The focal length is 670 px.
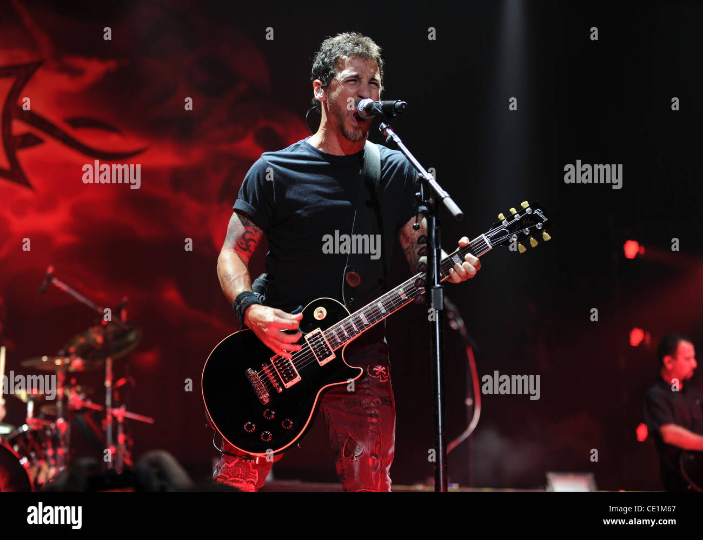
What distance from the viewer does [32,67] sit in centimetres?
523

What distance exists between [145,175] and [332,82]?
2.75 meters

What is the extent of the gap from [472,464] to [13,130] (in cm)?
439

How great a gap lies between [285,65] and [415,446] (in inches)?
122

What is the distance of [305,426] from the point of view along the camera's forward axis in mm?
2762

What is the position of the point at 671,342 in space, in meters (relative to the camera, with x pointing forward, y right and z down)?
(4.96, 2.37, 0.54)

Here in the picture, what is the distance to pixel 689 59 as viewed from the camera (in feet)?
16.6

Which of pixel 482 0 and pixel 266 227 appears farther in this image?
pixel 482 0

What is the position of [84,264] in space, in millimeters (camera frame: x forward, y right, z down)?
(5281, -2103, -43)

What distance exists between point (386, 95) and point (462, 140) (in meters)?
0.67

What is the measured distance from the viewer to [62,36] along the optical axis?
522 cm

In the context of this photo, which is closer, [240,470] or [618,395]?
[240,470]

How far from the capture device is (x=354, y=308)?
2.93 metres

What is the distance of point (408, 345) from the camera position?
17.0ft

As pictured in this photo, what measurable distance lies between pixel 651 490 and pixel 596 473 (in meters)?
0.40

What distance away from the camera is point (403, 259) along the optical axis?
521cm

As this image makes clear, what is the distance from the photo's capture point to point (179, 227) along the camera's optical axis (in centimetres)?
533

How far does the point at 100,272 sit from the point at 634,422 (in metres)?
4.22

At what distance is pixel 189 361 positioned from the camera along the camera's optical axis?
5.26 m

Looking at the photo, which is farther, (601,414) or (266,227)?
(601,414)

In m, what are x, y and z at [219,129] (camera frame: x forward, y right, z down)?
(5.29, -1.04, -1.11)
